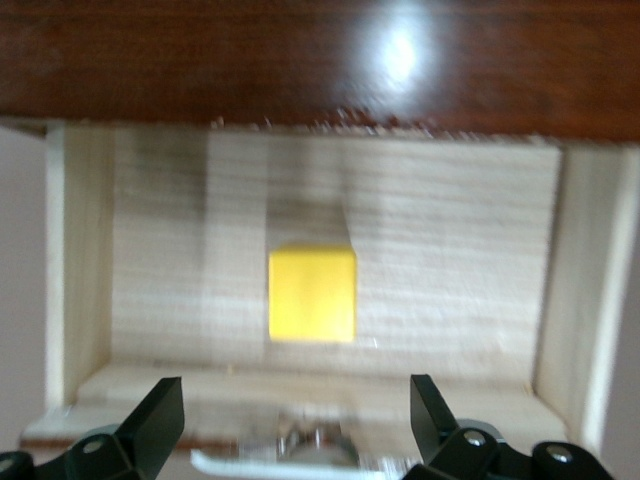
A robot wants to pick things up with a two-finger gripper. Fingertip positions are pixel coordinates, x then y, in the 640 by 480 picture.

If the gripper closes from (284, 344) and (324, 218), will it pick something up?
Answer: Yes

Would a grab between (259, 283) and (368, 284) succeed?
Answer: Yes

